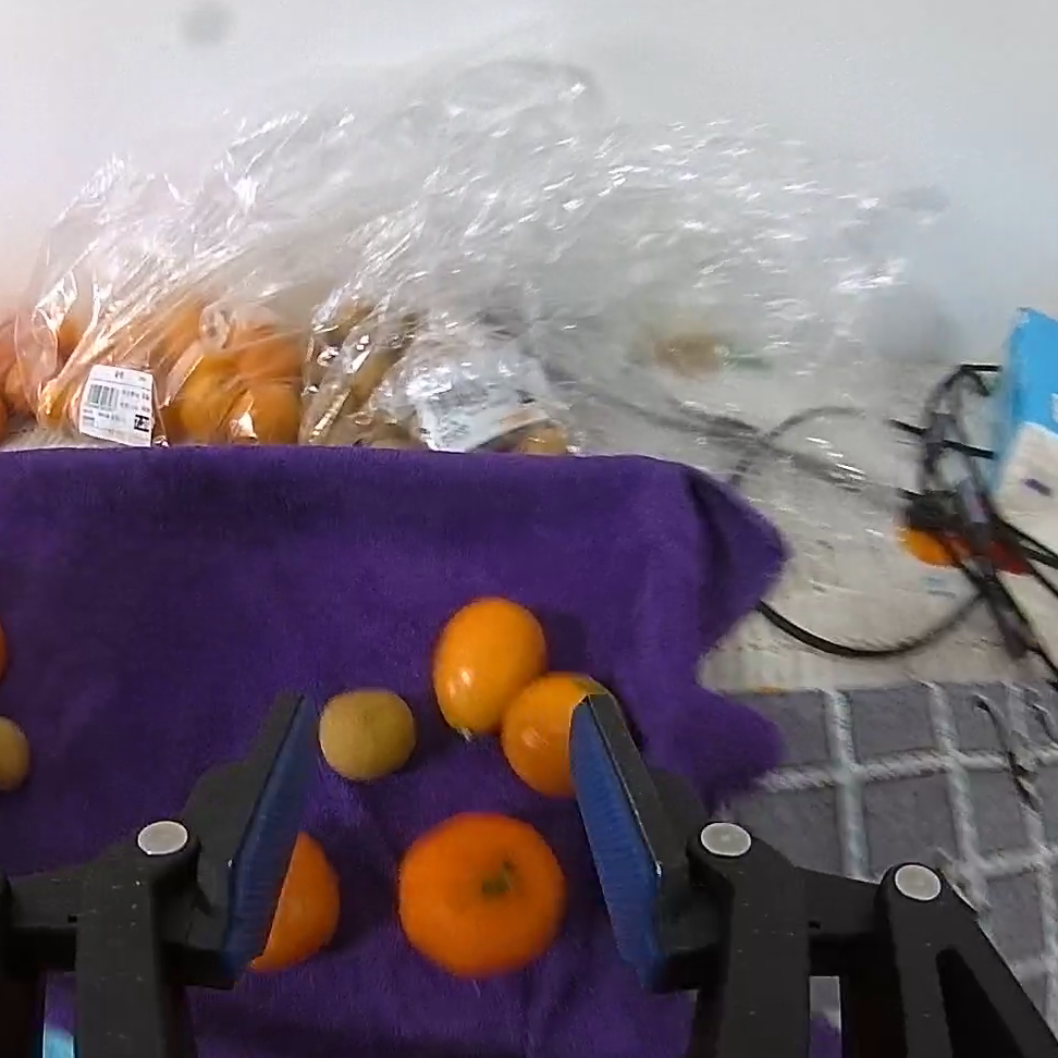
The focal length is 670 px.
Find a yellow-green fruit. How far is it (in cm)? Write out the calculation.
Pixel: (366, 734)
Edges: (367, 690), (367, 782)
Size in the image = 782 - 690 = 92 px
Physical size: about 2.7 cm
Distance = focal length * physical size / size in the image = 670 * 2.7 / 92 = 19.7 cm
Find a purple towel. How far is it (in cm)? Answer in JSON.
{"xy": [300, 552], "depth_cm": 24.9}
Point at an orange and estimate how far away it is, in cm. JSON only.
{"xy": [482, 892], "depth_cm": 13.9}
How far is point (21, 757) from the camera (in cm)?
19.0
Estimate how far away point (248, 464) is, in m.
0.24
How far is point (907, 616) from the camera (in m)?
0.21
